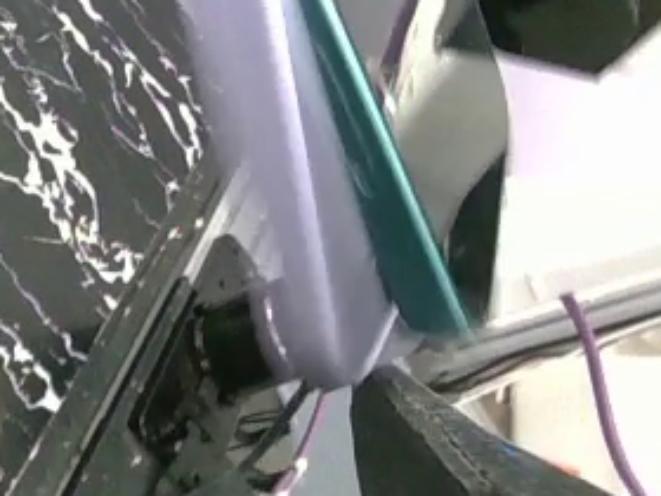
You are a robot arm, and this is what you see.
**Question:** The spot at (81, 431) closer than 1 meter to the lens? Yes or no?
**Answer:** Yes

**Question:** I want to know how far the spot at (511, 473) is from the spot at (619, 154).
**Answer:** Approximately 40.8 centimeters.

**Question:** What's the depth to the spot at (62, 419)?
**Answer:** 45.3 centimeters from the camera.

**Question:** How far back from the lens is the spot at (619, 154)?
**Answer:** That's 48.1 centimeters.

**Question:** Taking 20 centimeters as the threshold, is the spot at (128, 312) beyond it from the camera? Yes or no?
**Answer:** Yes

